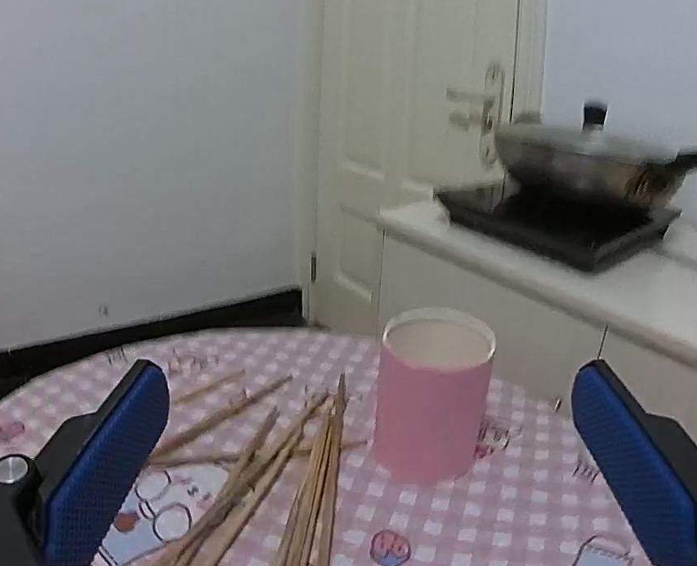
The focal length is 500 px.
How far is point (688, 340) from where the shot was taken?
1.377 ft

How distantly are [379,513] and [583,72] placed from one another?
94.5cm

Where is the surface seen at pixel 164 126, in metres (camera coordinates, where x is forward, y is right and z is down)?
(1.535, -0.612, -0.503)

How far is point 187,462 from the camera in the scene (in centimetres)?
36.8

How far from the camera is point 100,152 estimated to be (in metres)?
1.448

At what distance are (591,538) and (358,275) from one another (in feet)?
4.829

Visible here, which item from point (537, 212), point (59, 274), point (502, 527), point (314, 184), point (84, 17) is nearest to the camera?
point (502, 527)

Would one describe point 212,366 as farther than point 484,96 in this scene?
No

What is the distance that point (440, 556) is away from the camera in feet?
0.974

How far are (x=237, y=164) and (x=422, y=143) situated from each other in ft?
2.344

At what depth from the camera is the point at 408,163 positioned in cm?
142.0

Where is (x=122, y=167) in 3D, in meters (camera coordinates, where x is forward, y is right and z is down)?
(1.507, -0.744, -0.361)

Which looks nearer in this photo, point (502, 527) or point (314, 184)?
point (502, 527)

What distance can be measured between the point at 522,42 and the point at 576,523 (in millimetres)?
1017

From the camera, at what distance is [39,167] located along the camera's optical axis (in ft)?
4.420

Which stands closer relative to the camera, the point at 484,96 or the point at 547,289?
the point at 547,289

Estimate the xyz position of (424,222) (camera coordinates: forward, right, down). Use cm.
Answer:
(74.7, 11.3, -9.0)

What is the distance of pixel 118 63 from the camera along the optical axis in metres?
1.370

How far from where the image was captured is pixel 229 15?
4.926 feet

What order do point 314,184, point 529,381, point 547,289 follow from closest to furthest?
point 547,289
point 529,381
point 314,184

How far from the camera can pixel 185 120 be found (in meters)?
1.570

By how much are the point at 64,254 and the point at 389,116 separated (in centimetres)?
114.5

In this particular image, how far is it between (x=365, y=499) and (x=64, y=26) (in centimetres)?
155.5
